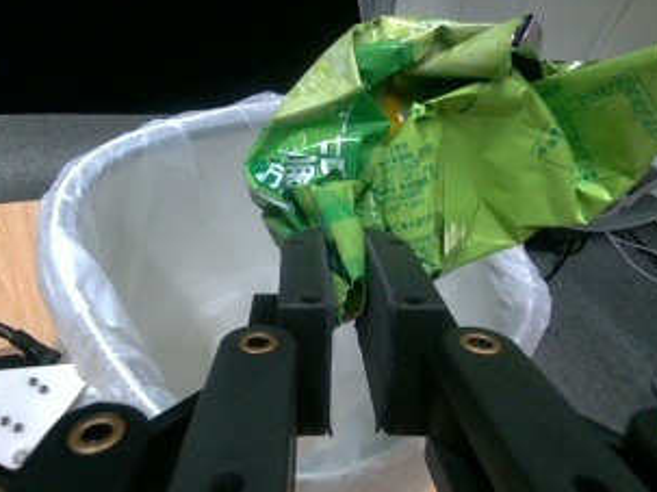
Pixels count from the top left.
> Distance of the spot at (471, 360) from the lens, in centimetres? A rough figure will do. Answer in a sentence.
In camera coordinates, the spot at (471, 360) has a depth of 7 cm.
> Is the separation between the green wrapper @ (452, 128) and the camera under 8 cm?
nope
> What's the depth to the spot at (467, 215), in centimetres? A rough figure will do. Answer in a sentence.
The spot at (467, 215) sits 13 cm from the camera.
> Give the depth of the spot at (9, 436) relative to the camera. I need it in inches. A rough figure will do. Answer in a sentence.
The z-distance from the camera to the spot at (9, 436) is 8 in.
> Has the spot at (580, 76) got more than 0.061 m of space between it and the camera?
yep
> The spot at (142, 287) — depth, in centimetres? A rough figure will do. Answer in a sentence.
From where the picture was taken, the spot at (142, 287) is about 29 cm away.
